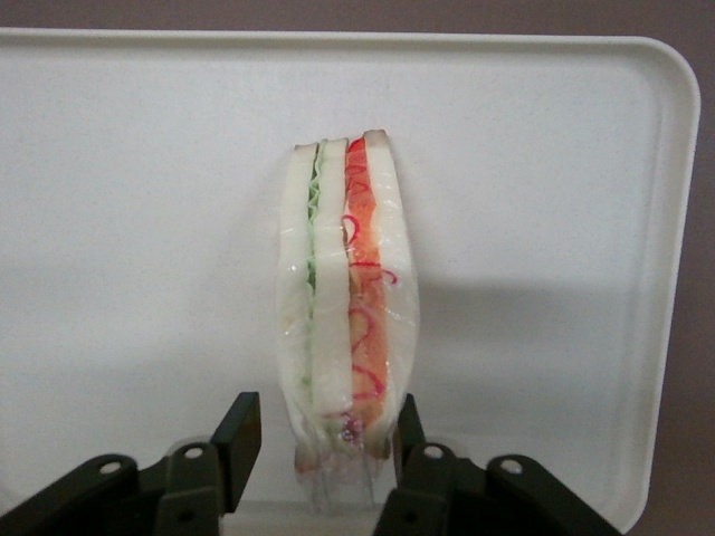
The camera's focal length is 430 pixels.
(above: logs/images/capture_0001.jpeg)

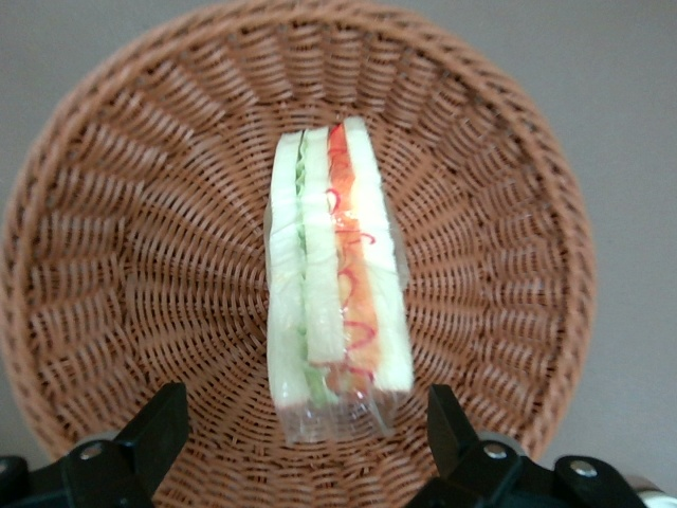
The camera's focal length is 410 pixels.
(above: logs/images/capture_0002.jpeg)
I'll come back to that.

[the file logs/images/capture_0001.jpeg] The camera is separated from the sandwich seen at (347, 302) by 14.6 cm.
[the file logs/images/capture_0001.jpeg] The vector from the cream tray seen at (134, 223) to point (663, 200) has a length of 27.1 cm.
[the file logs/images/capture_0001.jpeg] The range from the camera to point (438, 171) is 21.7 cm.
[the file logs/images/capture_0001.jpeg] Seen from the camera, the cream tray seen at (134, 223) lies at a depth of 22.3 cm.
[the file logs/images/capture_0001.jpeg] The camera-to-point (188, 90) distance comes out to 21.2 cm.
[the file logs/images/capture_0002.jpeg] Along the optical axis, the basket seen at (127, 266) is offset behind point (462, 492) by 15.2 cm.
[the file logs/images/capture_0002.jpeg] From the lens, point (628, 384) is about 28.6 cm away.
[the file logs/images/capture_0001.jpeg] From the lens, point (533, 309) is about 22.8 cm away.
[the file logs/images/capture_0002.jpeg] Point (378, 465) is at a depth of 24.8 cm.
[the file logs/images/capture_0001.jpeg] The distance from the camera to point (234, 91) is 21.2 cm.
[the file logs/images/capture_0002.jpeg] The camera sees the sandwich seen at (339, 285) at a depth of 15.2 cm.
